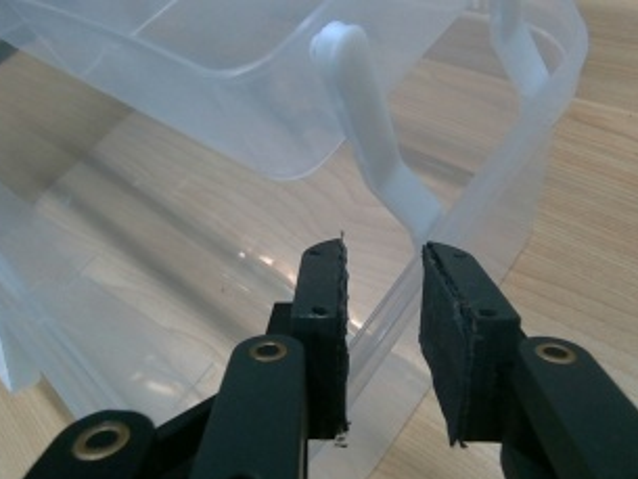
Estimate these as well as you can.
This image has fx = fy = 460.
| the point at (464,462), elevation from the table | 0 cm. |
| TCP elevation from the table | 10 cm. |
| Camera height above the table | 20 cm. |
